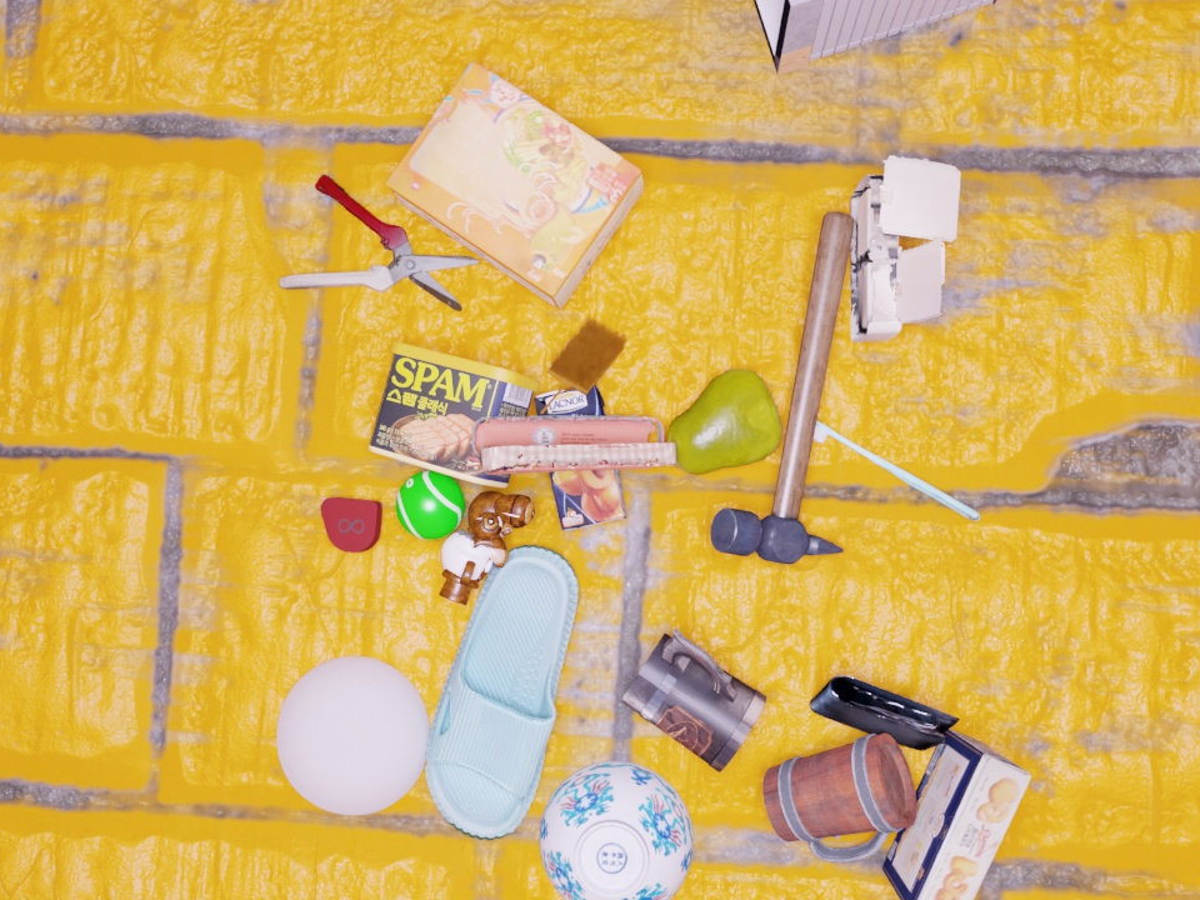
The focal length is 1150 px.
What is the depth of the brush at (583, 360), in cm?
106.1
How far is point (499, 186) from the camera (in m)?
1.048
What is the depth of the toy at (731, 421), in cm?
106.5
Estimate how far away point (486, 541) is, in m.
1.024
